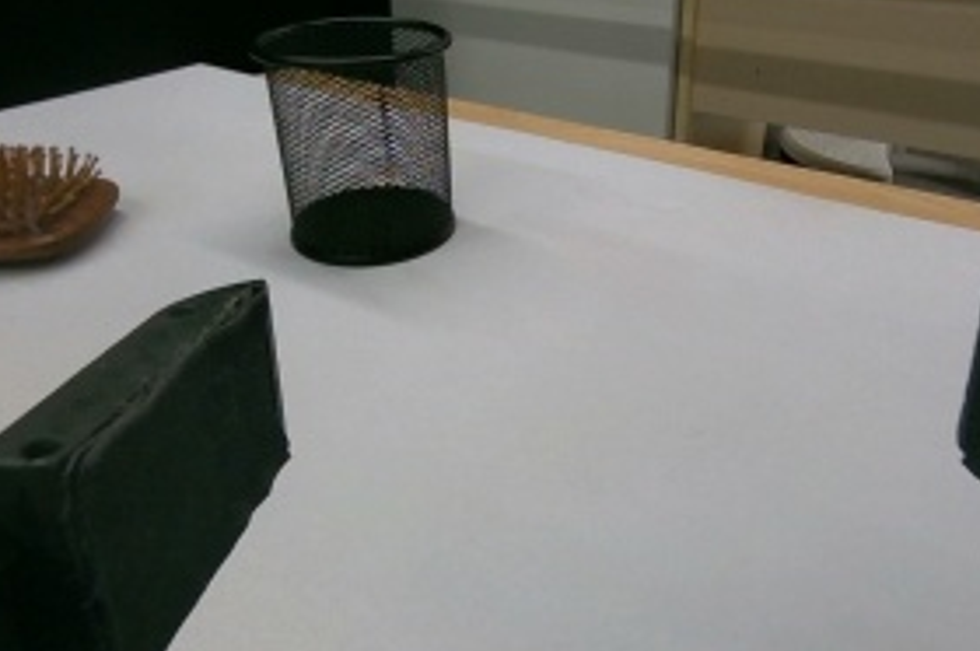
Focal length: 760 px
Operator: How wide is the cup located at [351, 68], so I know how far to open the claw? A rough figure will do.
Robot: roughly 8 cm
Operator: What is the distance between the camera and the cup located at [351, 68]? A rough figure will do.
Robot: roughly 31 cm
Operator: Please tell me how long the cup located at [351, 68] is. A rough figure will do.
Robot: roughly 12 cm
